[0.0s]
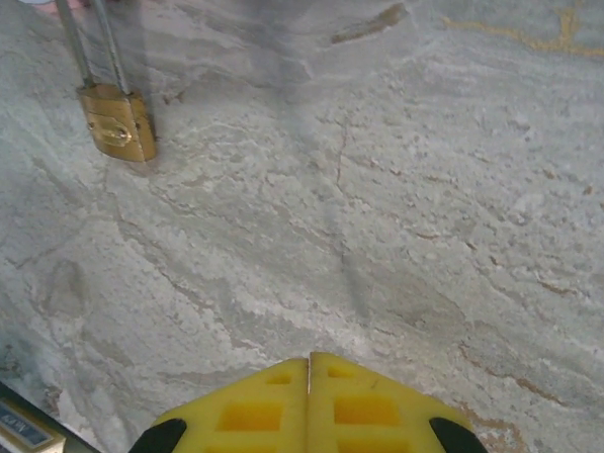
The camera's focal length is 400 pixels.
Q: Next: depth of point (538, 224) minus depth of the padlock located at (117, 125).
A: About -46 mm
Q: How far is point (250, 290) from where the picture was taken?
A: About 145 mm
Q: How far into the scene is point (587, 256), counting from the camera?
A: About 98 mm
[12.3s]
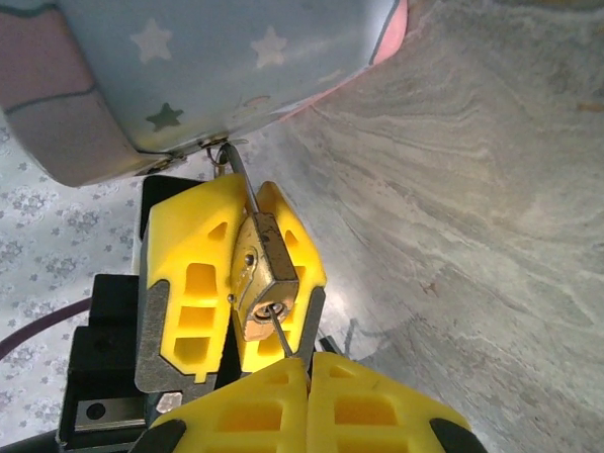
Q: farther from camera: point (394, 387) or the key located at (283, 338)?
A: The key located at (283, 338)
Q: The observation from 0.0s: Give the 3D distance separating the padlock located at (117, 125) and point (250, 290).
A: About 80 mm
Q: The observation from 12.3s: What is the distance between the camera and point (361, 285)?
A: About 209 mm
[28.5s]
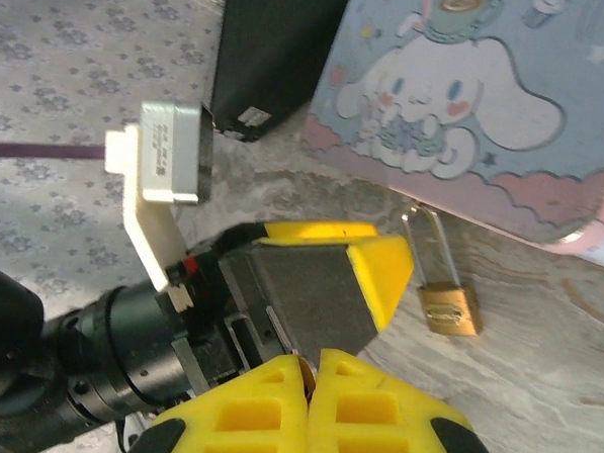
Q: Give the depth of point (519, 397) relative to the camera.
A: About 182 mm
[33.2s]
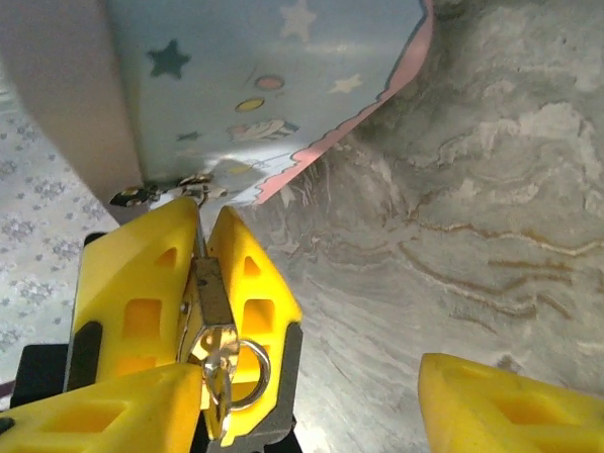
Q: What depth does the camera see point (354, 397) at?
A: About 232 mm
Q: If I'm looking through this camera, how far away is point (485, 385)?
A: About 74 mm
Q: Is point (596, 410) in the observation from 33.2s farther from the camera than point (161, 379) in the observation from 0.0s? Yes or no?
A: No
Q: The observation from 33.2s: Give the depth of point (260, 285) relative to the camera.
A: About 112 mm
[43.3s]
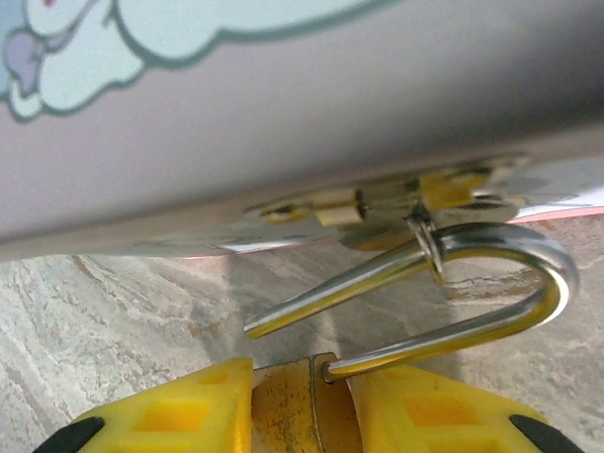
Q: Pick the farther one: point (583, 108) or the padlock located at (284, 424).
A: The padlock located at (284, 424)
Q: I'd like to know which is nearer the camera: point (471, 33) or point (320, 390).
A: Point (471, 33)
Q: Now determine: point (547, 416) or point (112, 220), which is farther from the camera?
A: Point (547, 416)
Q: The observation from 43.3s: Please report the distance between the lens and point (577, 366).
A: About 77 mm
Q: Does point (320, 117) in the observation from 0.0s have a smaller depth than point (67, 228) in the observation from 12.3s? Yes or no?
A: Yes
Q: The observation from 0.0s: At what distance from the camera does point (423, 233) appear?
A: About 116 mm
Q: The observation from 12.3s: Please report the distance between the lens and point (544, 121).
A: About 57 mm
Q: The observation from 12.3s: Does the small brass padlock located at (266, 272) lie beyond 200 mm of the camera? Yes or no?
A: No
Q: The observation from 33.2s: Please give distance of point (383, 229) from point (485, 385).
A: About 78 mm
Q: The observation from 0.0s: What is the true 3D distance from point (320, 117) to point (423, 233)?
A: About 50 mm
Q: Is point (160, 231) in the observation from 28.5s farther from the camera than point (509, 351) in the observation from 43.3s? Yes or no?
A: Yes
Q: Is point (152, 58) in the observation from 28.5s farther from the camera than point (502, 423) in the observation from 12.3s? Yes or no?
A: Yes
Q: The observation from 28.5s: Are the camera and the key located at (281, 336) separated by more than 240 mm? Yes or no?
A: No
